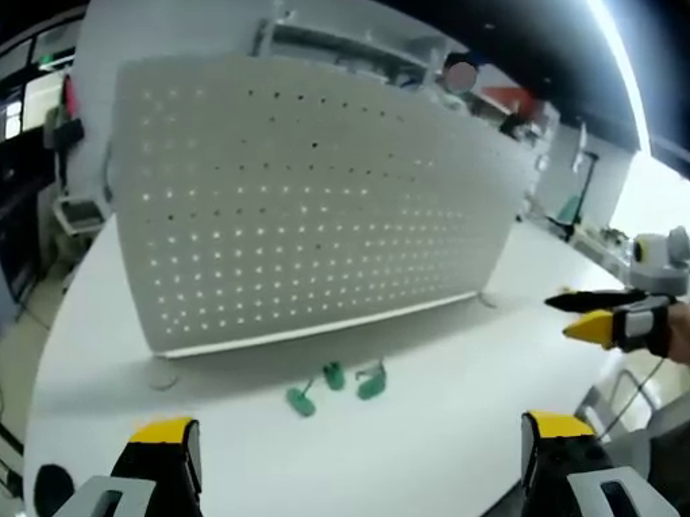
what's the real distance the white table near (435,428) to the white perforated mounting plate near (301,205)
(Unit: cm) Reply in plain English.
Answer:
They're about 33.2cm apart.
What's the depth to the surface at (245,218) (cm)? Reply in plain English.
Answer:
Around 30.7cm.
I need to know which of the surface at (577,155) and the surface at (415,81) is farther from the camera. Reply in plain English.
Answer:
The surface at (415,81) lies farther out.
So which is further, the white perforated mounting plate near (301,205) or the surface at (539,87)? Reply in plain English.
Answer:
I think the surface at (539,87).
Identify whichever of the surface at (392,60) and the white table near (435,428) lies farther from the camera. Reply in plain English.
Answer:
The surface at (392,60), it's more distant.
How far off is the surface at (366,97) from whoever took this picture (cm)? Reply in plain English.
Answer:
29.7cm.
